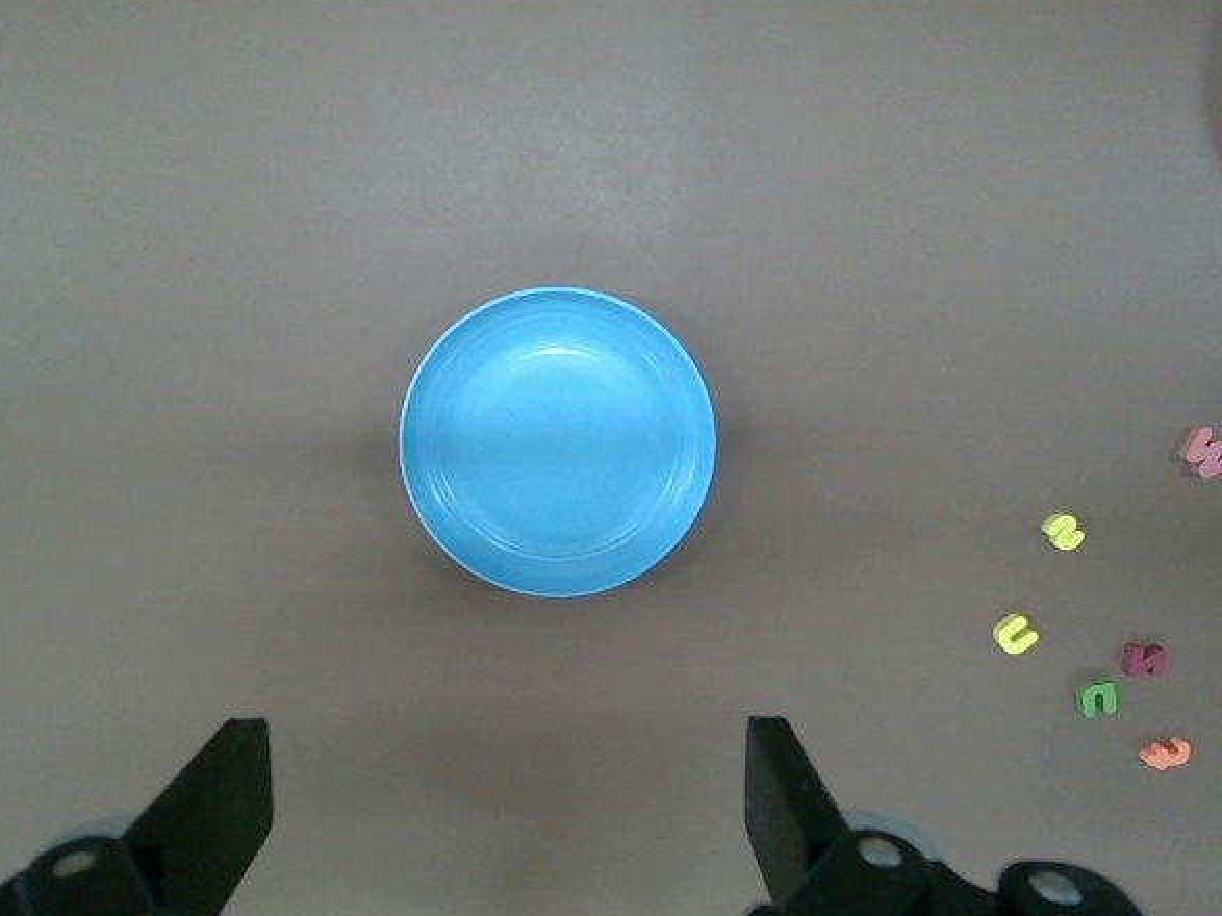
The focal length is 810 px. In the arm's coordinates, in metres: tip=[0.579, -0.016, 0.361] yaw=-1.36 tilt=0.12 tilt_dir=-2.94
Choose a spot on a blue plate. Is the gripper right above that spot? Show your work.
Blue plate: at (558, 440)
Where the gripper would land: (546, 409)
Gap right in the picture ≈ 0.008 m
Gap up in the picture ≈ -0.020 m
Picture right, in the arm's axes = (cos(yaw), sin(yaw)) = (cos(-1.36), sin(-1.36)) = (0.209, -0.978)
Picture up, in the arm's axes = (-sin(yaw), cos(yaw)) = (0.978, 0.209)
Move = gap right × picture right + gap up × picture up = 0.008 × (0.209, -0.978) + (-0.020) × (0.978, 0.209) = (-0.018, -0.012) m
Target = tip + move = (0.579, -0.016) + (-0.018, -0.012) = (0.561, -0.028) m
Distance to move = √((-0.018)² + (-0.012)²) = 0.022 m
Lined up (within 0.02 m)? 0.022 ≥ 0.02, so no
